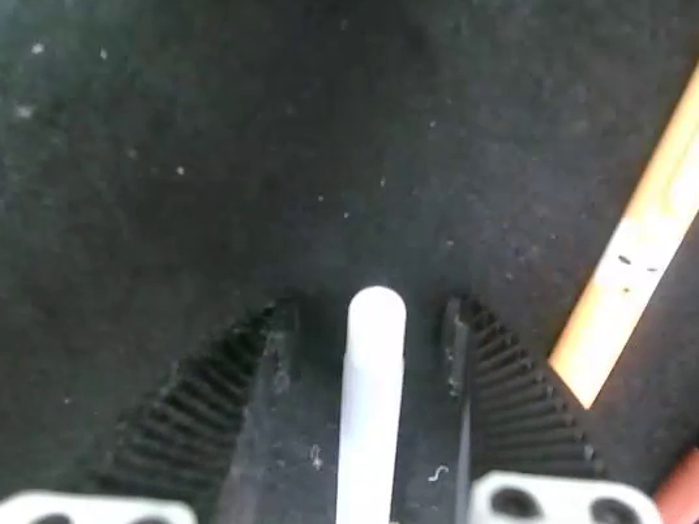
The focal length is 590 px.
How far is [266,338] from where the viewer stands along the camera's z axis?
11.0cm

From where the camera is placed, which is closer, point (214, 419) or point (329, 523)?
point (214, 419)

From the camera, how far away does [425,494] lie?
0.143 meters

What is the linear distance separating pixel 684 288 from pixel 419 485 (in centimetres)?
7.3

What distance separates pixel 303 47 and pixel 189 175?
0.102ft

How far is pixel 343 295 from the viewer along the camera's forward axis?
0.119 m

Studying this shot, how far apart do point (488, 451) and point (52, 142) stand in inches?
3.55

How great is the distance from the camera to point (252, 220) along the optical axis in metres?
0.112

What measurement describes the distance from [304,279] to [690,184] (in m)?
0.073

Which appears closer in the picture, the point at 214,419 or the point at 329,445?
the point at 214,419

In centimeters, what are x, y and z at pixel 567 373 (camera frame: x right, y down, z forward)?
(4.5, 2.3, 12.3)

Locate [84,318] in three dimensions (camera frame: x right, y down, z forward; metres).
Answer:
(-0.054, 0.011, 0.122)

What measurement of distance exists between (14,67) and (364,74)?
59 mm

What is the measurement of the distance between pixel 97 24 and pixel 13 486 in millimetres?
109

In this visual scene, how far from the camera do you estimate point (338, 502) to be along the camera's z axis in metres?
0.143

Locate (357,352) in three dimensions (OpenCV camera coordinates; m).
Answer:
(0.002, 0.018, 0.120)

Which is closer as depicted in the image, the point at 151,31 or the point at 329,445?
the point at 151,31

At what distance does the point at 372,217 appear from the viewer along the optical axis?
0.112 m

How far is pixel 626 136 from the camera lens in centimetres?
10.5

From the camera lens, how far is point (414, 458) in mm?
138

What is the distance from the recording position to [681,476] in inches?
5.40
